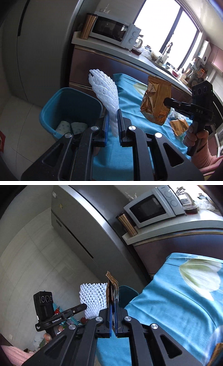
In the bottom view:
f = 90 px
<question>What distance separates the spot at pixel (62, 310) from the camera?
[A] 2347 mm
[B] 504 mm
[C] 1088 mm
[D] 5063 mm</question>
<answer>C</answer>
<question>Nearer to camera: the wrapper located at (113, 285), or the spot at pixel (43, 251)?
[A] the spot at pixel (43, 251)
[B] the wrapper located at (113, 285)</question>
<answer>B</answer>
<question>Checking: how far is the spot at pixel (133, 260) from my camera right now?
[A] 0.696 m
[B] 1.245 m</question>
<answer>A</answer>
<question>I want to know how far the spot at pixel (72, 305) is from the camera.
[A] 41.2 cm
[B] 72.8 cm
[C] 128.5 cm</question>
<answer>C</answer>
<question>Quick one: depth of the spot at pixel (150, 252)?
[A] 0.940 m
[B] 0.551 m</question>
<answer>B</answer>
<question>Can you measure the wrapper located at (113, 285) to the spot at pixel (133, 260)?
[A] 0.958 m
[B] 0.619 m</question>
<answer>B</answer>
